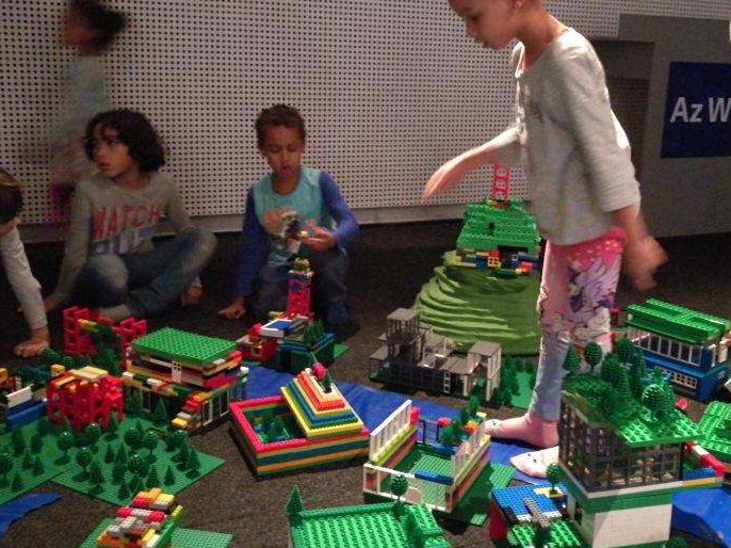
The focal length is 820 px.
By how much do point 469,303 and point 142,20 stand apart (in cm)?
248

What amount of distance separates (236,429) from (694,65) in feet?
12.0

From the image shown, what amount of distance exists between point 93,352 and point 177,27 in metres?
2.24

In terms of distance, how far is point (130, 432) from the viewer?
7.74 ft

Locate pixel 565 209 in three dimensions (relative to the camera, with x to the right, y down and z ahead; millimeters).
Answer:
(493, -159, 1996)

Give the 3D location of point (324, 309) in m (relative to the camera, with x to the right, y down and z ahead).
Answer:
(-0.17, 0.15, 3.56)

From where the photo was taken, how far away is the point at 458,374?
9.15ft

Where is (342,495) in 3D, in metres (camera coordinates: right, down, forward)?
(-0.06, 0.58, 2.21)

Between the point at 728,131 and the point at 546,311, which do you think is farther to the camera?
the point at 728,131

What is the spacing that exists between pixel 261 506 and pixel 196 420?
1.53 feet

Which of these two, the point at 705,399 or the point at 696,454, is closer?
the point at 696,454

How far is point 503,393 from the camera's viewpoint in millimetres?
2741

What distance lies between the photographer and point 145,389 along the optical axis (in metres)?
2.62

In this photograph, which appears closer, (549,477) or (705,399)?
(549,477)

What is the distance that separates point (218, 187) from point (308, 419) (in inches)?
106

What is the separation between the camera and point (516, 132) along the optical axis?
2.18 m

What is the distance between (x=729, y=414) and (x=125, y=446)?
1734 mm

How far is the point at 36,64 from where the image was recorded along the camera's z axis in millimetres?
4319

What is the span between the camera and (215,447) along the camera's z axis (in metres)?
2.47

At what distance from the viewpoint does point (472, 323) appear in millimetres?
3168

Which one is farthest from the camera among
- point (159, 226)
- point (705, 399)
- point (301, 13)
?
point (301, 13)

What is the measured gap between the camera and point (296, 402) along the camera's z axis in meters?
2.46

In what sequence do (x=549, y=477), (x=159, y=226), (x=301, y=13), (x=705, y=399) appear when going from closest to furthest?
(x=549, y=477) < (x=705, y=399) < (x=159, y=226) < (x=301, y=13)
